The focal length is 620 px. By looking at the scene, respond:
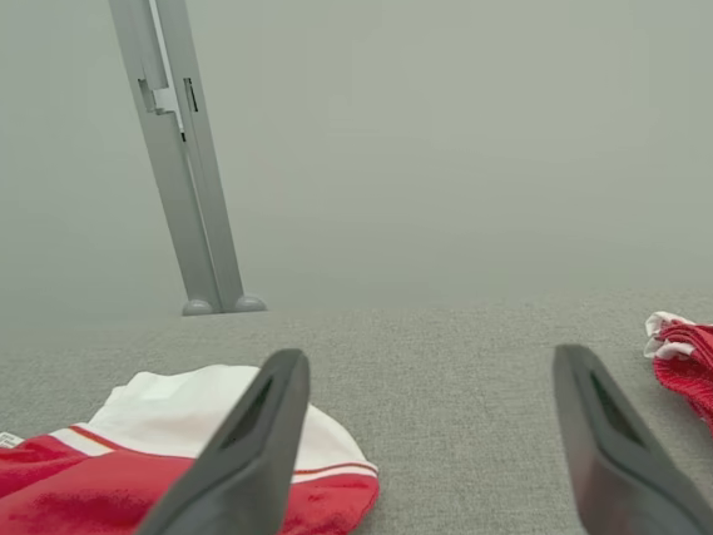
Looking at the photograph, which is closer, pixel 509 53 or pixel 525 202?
pixel 509 53

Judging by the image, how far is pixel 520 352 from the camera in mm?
368

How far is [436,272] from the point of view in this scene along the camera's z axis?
76.0 centimetres

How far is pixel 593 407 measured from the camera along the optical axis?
0.287 ft

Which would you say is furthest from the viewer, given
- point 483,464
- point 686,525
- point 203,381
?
point 203,381

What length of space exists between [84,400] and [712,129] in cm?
67.0

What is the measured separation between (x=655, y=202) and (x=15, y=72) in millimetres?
727

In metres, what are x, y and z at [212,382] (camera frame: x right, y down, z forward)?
(-0.074, 0.060, 0.324)

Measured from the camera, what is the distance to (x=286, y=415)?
0.095m

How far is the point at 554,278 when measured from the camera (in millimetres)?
750

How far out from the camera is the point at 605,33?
2.102 feet

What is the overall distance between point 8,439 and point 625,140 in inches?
25.14

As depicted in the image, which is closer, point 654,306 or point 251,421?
point 251,421

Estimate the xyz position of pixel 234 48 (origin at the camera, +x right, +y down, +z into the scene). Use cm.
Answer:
(-12.6, -22.9, 67.9)

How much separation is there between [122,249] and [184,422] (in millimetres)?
528

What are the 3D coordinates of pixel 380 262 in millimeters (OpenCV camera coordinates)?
(30, -5, 760)

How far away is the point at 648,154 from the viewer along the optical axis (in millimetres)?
684

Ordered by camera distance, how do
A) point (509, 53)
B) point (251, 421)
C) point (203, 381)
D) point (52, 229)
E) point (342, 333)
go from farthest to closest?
point (52, 229), point (509, 53), point (342, 333), point (203, 381), point (251, 421)

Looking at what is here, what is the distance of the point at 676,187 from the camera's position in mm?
694

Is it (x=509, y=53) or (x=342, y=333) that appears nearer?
(x=342, y=333)

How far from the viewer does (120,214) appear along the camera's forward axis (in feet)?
2.498

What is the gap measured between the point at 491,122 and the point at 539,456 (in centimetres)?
47.9

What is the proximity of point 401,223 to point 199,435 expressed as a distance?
478 millimetres
